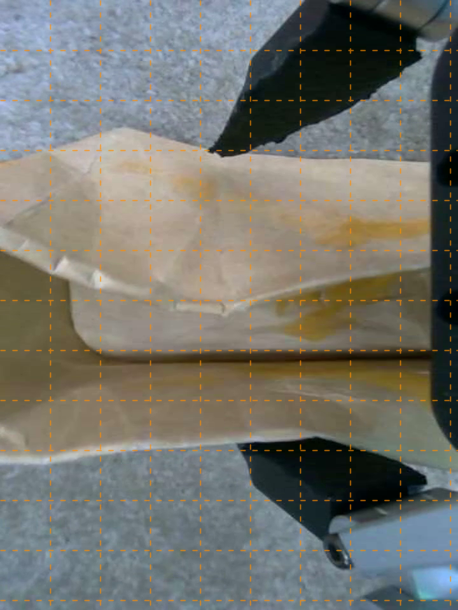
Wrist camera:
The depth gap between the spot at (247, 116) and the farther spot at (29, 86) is 0.03 m.
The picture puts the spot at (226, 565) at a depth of 0.17 m.
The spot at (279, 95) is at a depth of 0.09 m.
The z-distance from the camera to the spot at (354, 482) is 0.07 m.
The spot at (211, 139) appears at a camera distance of 0.13 m.
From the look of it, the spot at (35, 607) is 0.17 m from the camera.
